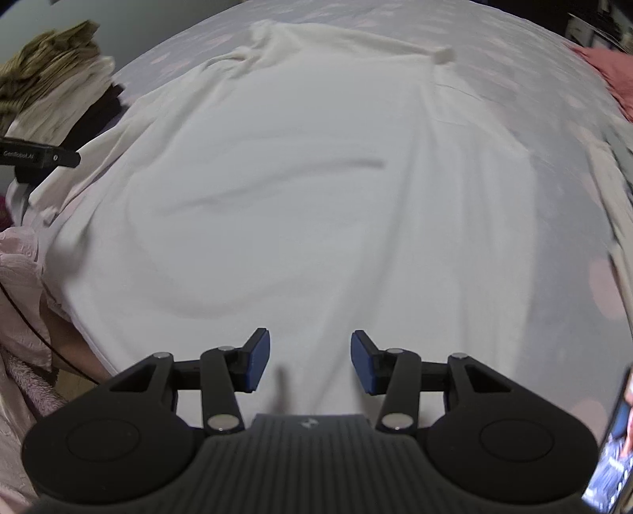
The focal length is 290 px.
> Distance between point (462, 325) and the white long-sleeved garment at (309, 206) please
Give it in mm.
169
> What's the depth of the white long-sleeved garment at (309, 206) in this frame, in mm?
272
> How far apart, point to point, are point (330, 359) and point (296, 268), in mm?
79
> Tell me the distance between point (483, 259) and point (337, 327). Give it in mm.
141
